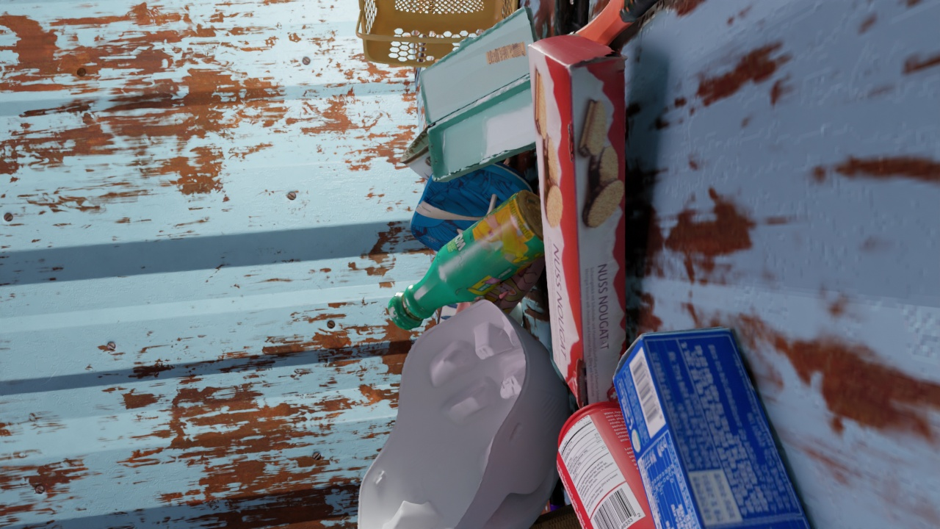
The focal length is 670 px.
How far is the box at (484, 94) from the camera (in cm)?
72.2
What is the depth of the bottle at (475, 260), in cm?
71.5
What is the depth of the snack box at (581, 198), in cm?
48.9
